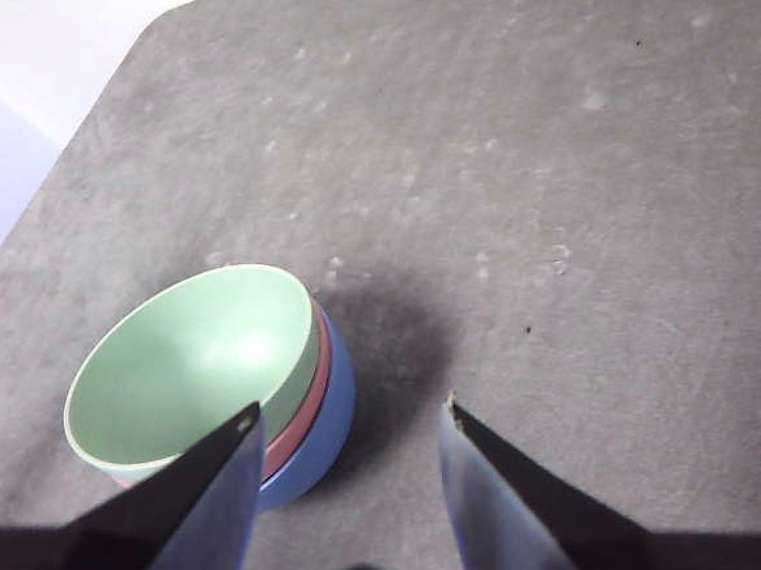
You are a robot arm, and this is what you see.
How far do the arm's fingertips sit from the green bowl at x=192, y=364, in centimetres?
28.6 centimetres, roughly.

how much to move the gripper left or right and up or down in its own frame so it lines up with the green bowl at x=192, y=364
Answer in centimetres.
It's 10.7 centimetres to the left and 11.0 centimetres down in the gripper's frame.

